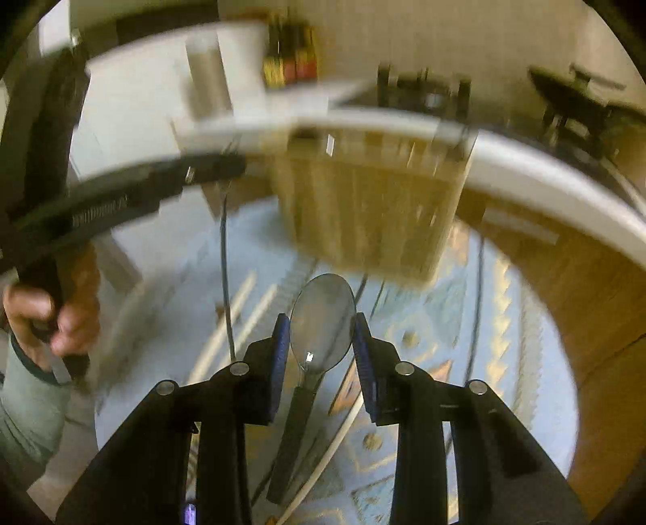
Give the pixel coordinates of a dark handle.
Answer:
(294, 431)

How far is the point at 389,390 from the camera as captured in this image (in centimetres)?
7.3

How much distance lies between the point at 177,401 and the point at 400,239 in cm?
18.5

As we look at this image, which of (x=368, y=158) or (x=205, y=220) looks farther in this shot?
(x=205, y=220)

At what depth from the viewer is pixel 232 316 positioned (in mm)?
252

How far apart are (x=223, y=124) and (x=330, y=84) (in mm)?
447

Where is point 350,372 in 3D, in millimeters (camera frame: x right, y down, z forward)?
(24, 94, 199)

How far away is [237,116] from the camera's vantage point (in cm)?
41.0

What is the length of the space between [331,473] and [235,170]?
0.215 m

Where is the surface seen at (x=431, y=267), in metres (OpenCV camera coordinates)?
(0.095, 0.004, 0.203)

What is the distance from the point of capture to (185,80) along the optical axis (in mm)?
374

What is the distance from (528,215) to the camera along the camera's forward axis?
0.255 meters

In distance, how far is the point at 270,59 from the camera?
520mm

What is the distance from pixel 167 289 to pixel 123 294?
0.265m

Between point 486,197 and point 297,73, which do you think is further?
point 297,73

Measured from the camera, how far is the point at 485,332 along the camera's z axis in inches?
7.80

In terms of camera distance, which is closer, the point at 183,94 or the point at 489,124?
the point at 489,124

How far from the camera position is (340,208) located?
0.669ft
